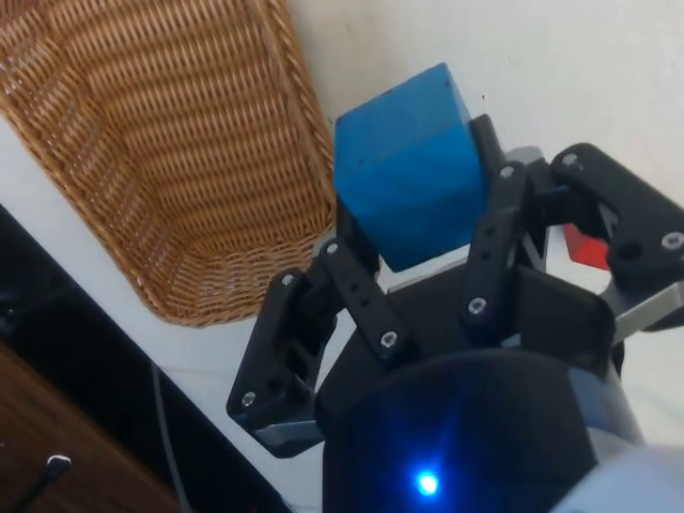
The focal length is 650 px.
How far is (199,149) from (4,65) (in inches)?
5.09

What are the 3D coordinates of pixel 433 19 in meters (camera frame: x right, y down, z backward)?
(0.055, -0.153, -0.402)

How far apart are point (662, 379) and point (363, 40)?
0.457 m

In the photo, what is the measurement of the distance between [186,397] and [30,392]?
0.720 ft

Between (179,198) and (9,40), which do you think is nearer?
(9,40)

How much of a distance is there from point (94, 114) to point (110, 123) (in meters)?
0.014

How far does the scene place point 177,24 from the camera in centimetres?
40.1

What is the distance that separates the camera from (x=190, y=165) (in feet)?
1.560

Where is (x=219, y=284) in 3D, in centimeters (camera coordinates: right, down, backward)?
(-10.3, 1.4, -53.8)

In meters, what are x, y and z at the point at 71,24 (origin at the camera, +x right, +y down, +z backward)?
(-0.169, -0.151, -0.406)

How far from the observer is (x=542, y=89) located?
0.431 m

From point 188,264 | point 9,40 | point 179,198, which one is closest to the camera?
point 9,40

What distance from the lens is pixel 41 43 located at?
407 millimetres

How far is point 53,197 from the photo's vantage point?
0.533 meters

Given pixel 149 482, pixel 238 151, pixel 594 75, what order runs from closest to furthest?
pixel 594 75 < pixel 238 151 < pixel 149 482

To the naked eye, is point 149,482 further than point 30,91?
Yes

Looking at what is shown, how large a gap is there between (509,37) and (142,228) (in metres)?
0.292

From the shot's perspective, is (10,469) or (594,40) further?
(10,469)

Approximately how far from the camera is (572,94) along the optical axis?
432 mm

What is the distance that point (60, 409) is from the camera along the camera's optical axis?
0.840 m

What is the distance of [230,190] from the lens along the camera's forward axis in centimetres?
48.9

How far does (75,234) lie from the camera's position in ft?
1.843

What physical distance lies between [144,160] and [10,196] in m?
0.141
